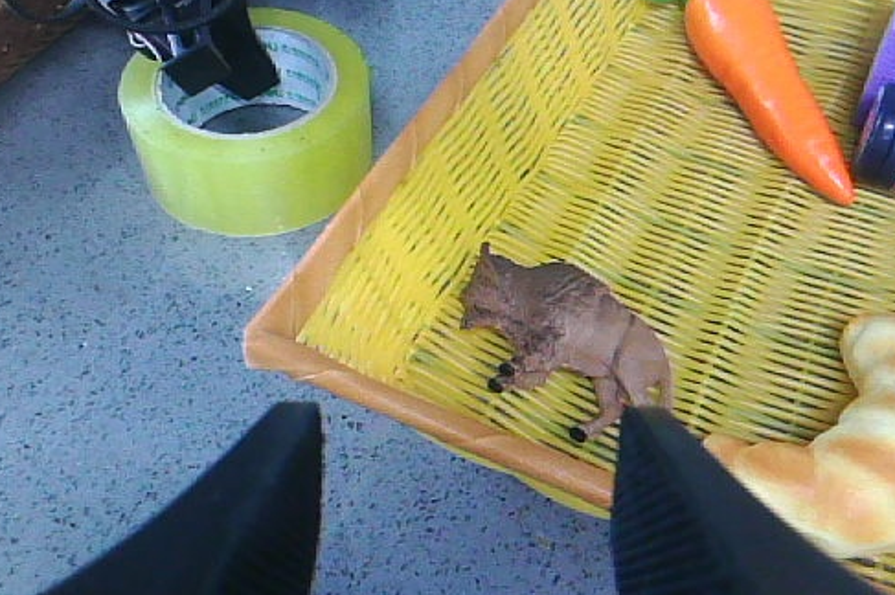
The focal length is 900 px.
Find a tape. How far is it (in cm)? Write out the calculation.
Position in the image: (274, 180)
Endpoints: (142, 167), (368, 85)
Size in the image = √((368 - 142)² + (167 - 85)²) = 240 px
Actual size ≈ 10.7 cm
Depth = focal length × actual size / size in the image = 900 × 10.7 / 240 = 40.1 cm
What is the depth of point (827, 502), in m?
0.293
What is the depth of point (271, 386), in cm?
36.1
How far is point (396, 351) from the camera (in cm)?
34.0
